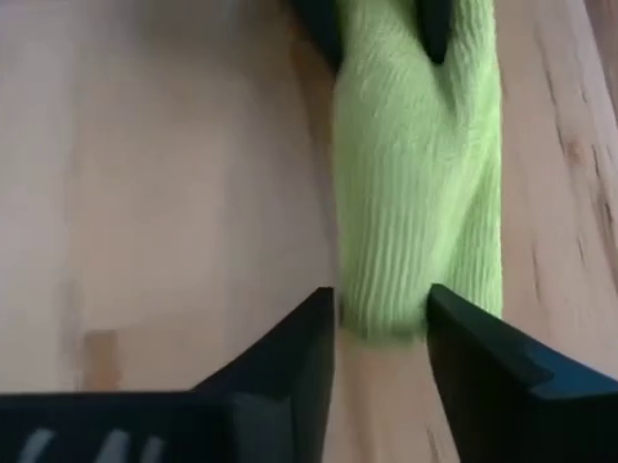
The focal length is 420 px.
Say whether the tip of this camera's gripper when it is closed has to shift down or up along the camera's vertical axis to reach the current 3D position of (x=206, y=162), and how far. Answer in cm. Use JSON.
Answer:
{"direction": "up", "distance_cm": 4.1}

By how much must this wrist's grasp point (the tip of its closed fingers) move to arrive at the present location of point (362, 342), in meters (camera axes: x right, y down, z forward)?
(-0.003, 0.013, 0.012)

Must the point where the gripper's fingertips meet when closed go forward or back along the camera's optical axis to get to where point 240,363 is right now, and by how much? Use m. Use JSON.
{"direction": "back", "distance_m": 0.042}

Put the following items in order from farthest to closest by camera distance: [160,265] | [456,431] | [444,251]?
1. [160,265]
2. [444,251]
3. [456,431]

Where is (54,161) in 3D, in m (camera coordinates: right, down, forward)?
(-0.086, -0.024, 0.147)

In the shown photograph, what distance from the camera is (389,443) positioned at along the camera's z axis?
4.51 inches

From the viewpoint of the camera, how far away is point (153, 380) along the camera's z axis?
0.129 m

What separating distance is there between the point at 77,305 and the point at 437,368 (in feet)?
0.366

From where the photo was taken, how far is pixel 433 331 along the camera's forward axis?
0.094 m

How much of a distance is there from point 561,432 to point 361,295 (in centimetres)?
6.9

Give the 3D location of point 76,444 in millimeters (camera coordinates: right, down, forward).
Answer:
(-20, 18, 37)

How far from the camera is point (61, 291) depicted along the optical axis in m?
0.138

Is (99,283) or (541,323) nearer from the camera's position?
(541,323)

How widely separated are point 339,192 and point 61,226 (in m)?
0.093

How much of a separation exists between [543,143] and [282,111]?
0.271 feet

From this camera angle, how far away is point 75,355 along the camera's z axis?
0.134m

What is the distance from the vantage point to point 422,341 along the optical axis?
0.377 ft

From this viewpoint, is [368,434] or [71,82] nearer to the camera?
[368,434]

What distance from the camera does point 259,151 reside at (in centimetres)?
13.6

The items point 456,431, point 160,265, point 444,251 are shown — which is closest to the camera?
point 456,431

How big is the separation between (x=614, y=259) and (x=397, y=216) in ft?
0.213

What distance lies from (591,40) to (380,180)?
0.084 meters

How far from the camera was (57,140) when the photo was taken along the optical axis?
0.487 feet

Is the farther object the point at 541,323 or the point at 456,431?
the point at 541,323

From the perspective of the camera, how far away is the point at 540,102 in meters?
0.124

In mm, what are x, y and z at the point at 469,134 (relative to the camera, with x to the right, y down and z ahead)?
(46, -28, 116)

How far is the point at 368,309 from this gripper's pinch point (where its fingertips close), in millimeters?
6
